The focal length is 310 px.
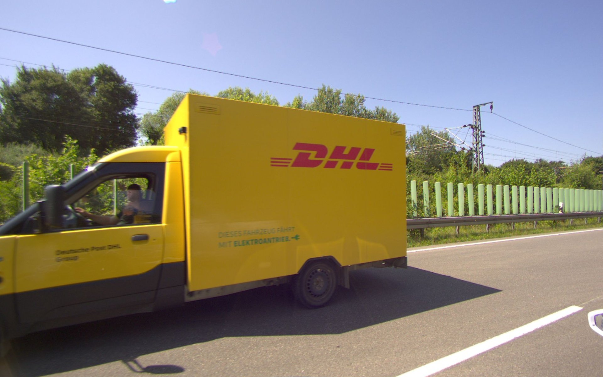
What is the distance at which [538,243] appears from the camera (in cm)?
923

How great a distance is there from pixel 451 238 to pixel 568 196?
11.8 meters

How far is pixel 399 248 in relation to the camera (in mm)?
4718

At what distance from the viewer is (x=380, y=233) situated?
4553mm

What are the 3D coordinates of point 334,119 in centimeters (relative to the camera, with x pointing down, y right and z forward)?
(-90, 41, 409)

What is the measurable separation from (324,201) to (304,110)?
1154 millimetres

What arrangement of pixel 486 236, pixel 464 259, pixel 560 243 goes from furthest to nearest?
pixel 486 236 > pixel 560 243 > pixel 464 259

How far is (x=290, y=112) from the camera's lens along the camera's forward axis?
3759mm

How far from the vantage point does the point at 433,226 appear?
5.11 m

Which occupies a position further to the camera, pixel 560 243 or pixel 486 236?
pixel 486 236

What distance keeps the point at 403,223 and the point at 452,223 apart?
7696 mm

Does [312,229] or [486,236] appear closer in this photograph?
[312,229]

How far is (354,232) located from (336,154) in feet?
3.47

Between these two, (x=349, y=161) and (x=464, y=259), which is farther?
(x=464, y=259)

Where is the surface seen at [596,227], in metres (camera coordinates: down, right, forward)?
(1.63, 13.61, 14.38)

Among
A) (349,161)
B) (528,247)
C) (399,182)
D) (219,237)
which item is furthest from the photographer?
(528,247)

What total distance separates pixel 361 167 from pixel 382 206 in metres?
0.66

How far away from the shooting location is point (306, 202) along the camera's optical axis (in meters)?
3.87

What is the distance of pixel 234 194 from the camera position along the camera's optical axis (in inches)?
169

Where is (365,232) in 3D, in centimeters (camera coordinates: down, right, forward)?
(56, 87, 439)

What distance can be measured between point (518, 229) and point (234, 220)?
13069 mm

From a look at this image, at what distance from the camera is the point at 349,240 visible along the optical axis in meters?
4.23

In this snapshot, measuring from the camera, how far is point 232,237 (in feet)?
11.5
